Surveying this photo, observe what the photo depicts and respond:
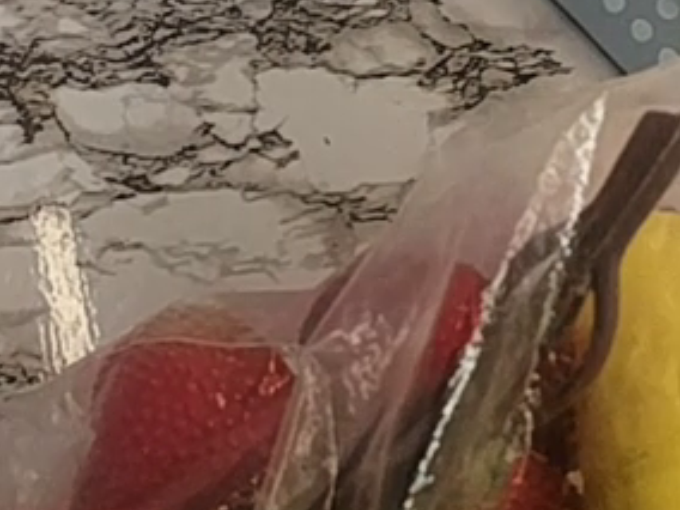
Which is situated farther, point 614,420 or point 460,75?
point 460,75

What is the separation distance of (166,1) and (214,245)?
0.257ft

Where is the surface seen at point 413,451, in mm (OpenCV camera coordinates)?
(10, 27, 109)

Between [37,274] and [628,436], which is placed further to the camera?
[37,274]

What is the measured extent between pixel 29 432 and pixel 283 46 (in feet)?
0.445

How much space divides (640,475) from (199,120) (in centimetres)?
15.3

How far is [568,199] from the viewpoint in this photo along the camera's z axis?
5.07 inches

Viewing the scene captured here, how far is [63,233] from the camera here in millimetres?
192

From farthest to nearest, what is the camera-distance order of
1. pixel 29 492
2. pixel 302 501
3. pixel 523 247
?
pixel 29 492
pixel 523 247
pixel 302 501

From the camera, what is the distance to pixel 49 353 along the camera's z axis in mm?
181

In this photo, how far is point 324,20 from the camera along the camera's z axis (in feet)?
0.821

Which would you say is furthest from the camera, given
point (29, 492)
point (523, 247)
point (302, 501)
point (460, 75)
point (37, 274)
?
point (460, 75)

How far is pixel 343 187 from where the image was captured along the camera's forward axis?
9.05 inches

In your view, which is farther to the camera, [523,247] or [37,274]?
[37,274]

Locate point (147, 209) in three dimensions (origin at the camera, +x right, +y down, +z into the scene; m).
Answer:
(-0.049, -0.011, 0.203)

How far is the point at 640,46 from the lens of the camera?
11.12 inches

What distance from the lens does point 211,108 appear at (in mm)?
222

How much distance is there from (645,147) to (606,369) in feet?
0.128

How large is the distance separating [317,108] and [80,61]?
0.071 meters

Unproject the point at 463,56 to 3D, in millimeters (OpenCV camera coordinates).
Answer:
(42, -68, 268)

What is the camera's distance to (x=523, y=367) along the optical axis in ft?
0.383

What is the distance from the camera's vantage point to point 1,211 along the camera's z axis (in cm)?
18.7
